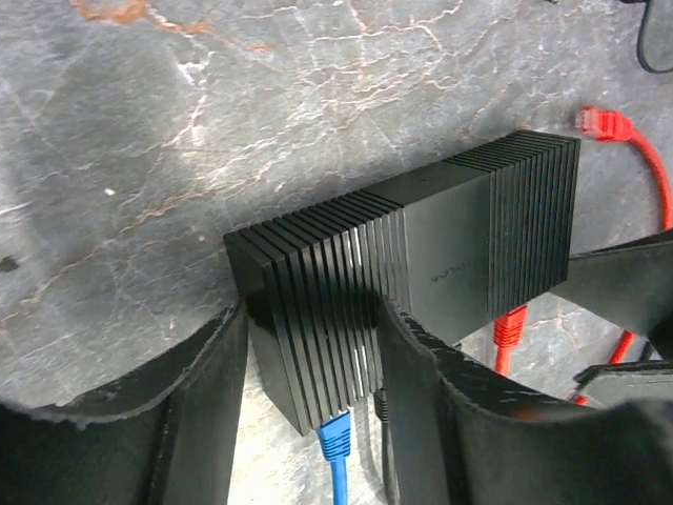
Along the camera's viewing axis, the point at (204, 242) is 0.139 metres out.
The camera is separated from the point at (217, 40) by 0.122 metres.
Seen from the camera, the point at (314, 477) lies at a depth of 0.200 metres.
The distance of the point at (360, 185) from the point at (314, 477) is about 0.130 metres.
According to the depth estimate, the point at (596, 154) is 0.240 metres from the camera.
